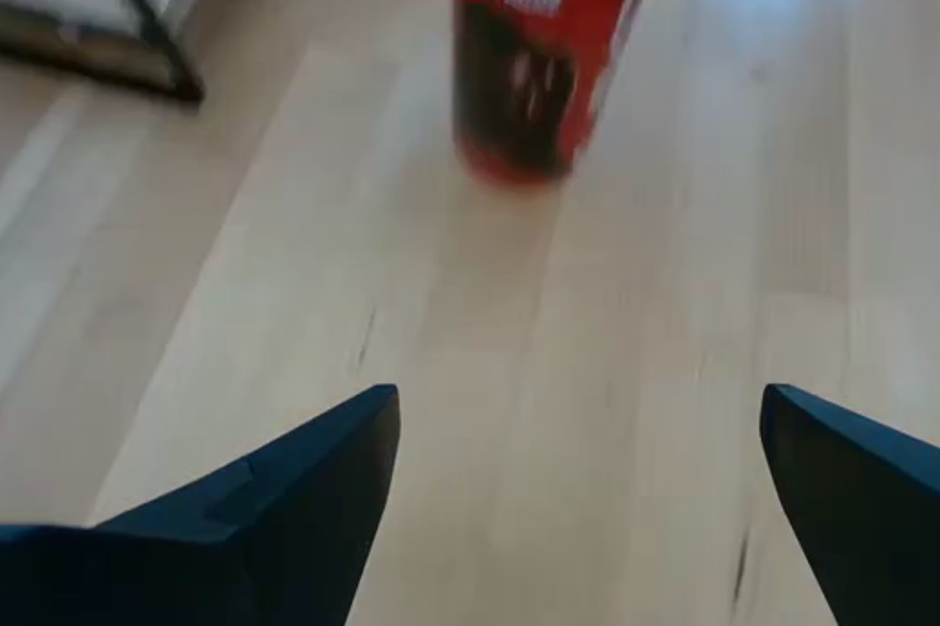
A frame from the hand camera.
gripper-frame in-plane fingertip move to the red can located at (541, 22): 0.4 cm left / 7.8 cm up
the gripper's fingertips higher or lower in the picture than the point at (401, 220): lower
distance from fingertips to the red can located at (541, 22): 14.3 cm
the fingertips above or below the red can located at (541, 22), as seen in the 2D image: below
